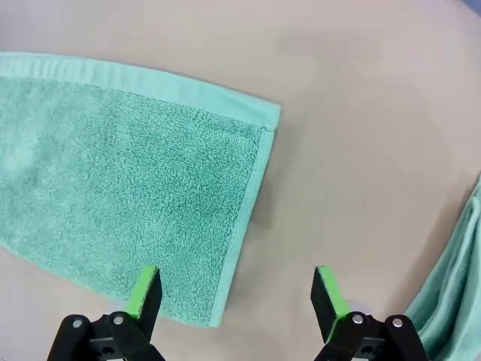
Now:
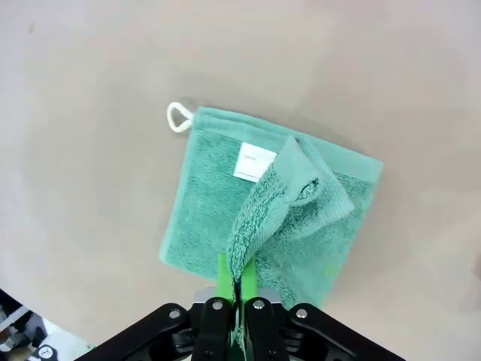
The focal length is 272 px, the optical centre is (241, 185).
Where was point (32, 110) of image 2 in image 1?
out of view
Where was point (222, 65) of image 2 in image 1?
[69, 12]
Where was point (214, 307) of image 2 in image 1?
on the gripper
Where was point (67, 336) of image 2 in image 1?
out of view
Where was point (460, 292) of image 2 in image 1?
hidden
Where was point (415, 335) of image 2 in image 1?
out of view
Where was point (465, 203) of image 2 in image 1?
[365, 222]
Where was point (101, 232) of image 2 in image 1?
out of view
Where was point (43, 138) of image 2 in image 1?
out of view
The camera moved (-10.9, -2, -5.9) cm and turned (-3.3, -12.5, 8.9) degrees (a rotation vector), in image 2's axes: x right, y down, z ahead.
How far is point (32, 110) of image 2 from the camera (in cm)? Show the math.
Match in image 1: out of view, so can't triangulate
Depth ≈ 28.9 cm
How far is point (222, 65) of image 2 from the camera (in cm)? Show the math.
Match in image 1: (69, 12)
Lens distortion: too large to triangulate
Depth ≈ 24.0 cm
